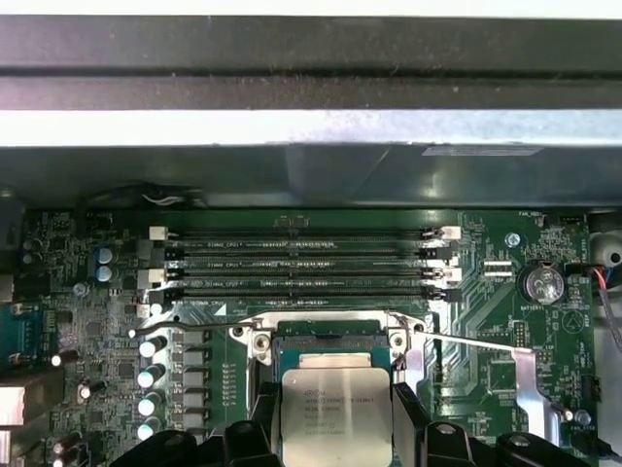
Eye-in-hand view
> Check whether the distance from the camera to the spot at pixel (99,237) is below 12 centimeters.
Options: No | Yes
No
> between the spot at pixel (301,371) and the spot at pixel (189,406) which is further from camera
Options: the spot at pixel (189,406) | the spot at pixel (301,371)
the spot at pixel (189,406)
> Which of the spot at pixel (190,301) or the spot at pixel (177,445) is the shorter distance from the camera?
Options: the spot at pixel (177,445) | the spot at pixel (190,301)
the spot at pixel (177,445)
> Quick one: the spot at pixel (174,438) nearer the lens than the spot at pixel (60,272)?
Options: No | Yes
Yes
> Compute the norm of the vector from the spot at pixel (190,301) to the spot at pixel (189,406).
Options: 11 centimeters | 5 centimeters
5 centimeters
